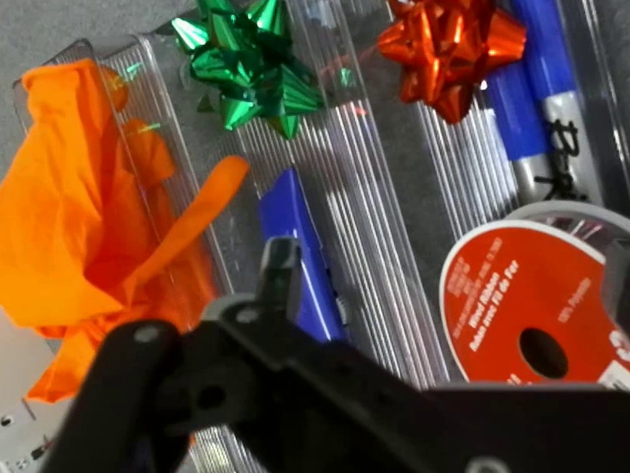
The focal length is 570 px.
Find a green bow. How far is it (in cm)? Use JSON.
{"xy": [249, 68], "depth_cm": 22.0}
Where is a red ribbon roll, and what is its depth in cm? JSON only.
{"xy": [499, 296], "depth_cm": 20.9}
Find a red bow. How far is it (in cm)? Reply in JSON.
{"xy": [453, 26], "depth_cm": 20.2}
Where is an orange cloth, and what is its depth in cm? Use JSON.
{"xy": [79, 226], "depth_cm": 20.1}
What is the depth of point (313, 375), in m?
0.091
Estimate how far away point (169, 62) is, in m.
0.247
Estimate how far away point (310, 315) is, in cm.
26.1
